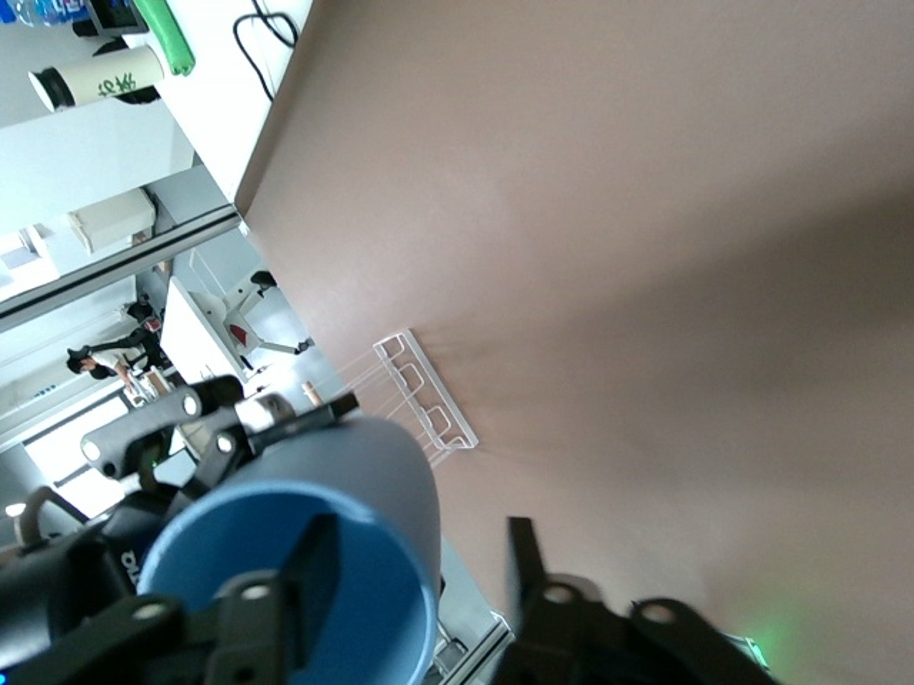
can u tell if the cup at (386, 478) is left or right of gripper Left
